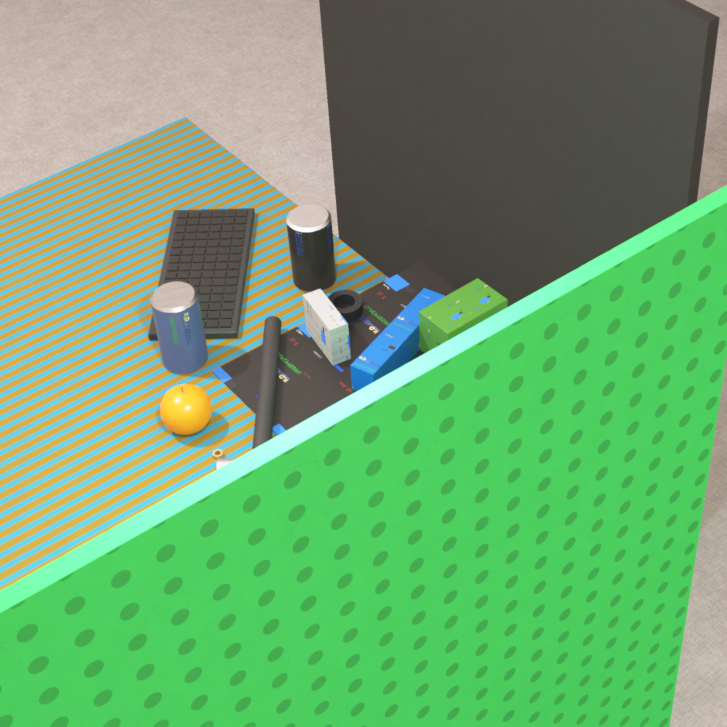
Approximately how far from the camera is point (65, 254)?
229.6 cm

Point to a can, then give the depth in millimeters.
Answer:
(179, 327), 2012 millimeters

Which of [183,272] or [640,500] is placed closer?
[640,500]

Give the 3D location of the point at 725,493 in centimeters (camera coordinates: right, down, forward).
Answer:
(69.9, 25.0, 281.4)

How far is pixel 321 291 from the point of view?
208.6 centimetres

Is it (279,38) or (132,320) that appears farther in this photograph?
(279,38)

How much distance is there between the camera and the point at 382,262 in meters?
2.887

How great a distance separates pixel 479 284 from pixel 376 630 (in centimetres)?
70.6

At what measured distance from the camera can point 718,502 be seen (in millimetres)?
2797

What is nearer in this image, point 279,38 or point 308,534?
point 308,534

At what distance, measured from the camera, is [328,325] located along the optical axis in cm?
203.0

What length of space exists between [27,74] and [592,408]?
2957mm

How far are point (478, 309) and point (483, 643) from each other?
1.784 ft

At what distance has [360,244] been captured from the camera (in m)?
2.929

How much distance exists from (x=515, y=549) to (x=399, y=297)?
66.8 centimetres

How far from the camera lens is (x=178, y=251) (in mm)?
2258

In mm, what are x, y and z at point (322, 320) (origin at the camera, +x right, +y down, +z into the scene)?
(-57, -60, 2040)

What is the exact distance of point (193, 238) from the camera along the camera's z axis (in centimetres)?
228.0
